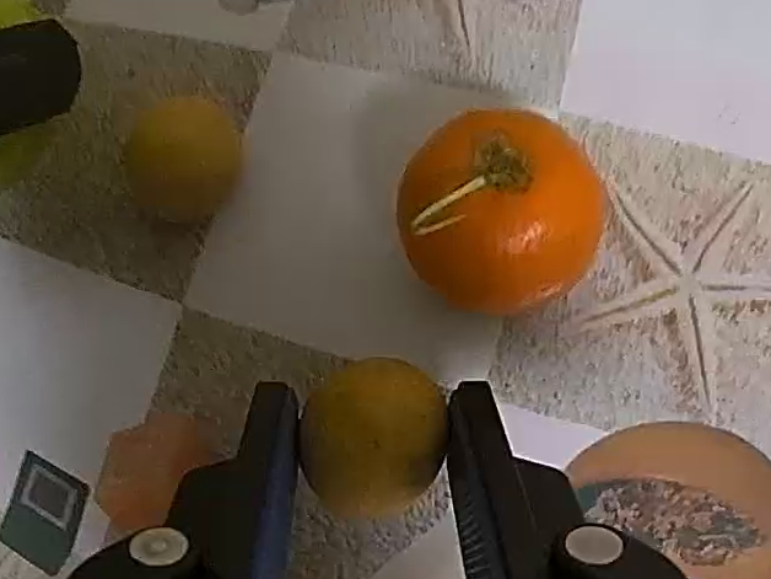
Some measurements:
Using top-left origin pixel coordinates, which of the small orange near x=500, y=207 or the small brownish-yellow round fruit near x=377, y=418 has the maximum vertical coordinate?
the small brownish-yellow round fruit
Sorting the small brownish-yellow round fruit near x=377, y=418 and the small orange near x=500, y=207 by pixel x in descending order, which comes first, the small orange near x=500, y=207 or the small brownish-yellow round fruit near x=377, y=418?
the small orange
If a wiper moved rightward across the whole photo, which would it pass later, the small orange near x=500, y=207 or the small brownish-yellow round fruit near x=377, y=418?
the small orange
